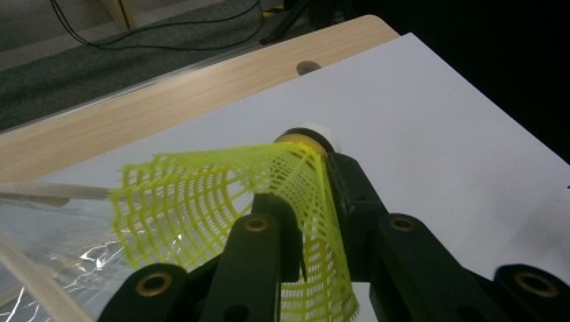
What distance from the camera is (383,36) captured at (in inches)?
24.44

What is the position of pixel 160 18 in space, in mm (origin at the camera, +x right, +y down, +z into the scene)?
(-629, -718, 1475)

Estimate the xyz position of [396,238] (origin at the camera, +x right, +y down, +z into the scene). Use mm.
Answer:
(25, 17, 66)

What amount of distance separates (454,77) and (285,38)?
44.51 inches

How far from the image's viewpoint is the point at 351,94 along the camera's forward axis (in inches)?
19.33

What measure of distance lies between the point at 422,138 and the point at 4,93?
148.2 centimetres

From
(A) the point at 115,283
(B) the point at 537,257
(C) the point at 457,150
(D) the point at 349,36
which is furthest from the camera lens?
(D) the point at 349,36

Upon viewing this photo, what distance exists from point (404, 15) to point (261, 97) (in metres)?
0.94

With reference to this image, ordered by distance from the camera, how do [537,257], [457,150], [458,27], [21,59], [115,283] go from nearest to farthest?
[115,283], [537,257], [457,150], [458,27], [21,59]

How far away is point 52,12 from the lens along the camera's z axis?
1.36 meters

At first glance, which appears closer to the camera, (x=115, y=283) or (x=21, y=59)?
(x=115, y=283)

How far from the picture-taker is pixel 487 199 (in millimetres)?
429

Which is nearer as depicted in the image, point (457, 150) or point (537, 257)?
point (537, 257)

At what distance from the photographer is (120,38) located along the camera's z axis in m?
1.37

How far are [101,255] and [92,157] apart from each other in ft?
0.46

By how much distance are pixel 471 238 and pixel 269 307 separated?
0.43 m

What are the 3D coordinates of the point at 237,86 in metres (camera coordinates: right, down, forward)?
(-0.078, -0.123, 0.488)

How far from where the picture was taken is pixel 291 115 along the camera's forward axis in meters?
0.45

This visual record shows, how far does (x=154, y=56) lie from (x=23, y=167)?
113.6 centimetres

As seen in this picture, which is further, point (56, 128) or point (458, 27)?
point (458, 27)

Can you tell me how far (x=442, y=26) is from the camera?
94.5cm

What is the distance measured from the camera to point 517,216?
423 millimetres

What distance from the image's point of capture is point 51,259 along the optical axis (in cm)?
30.2
